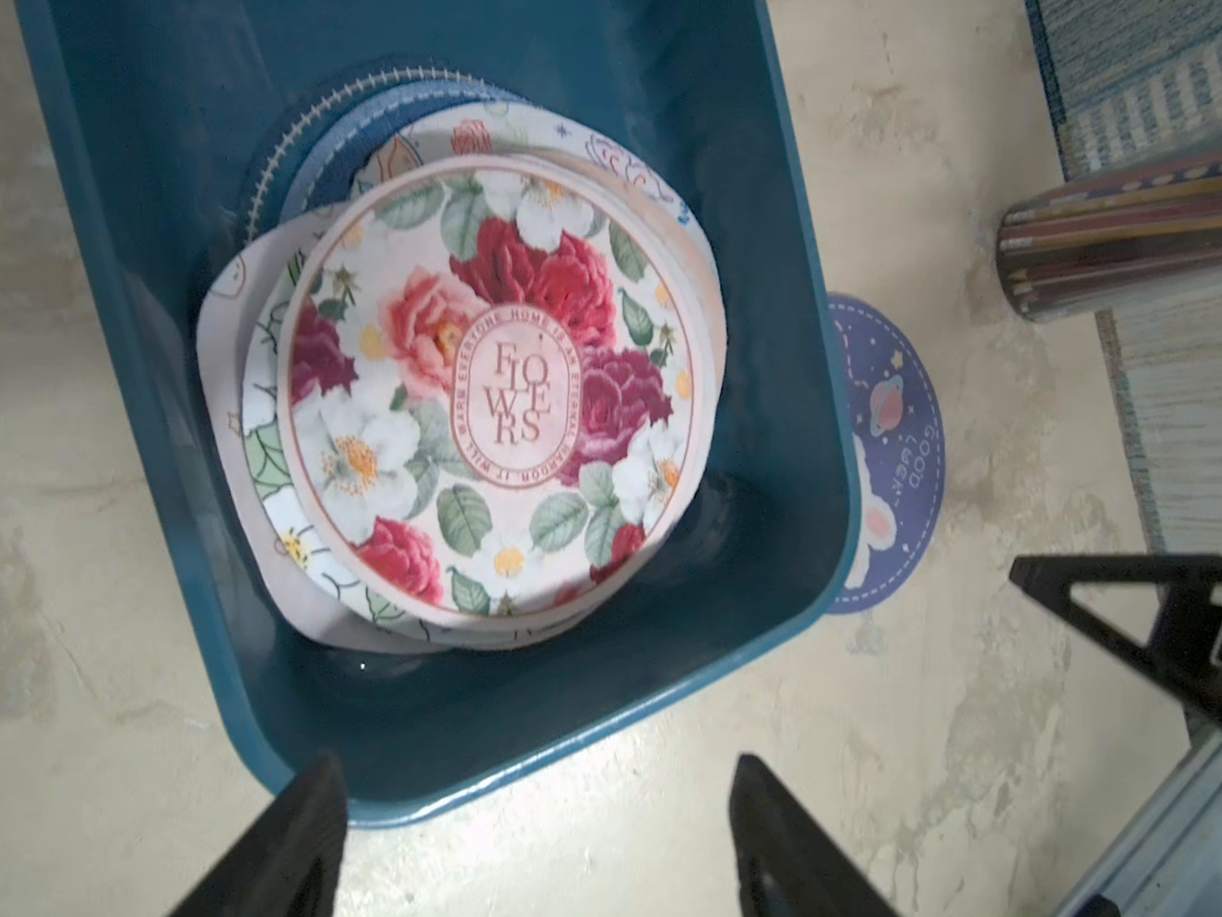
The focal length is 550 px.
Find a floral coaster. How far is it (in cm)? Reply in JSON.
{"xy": [488, 381], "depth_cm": 21.6}
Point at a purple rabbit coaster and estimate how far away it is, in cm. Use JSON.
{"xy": [891, 449], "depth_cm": 32.9}
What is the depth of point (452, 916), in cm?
23.6
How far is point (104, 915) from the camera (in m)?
0.19
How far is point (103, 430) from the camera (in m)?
0.20
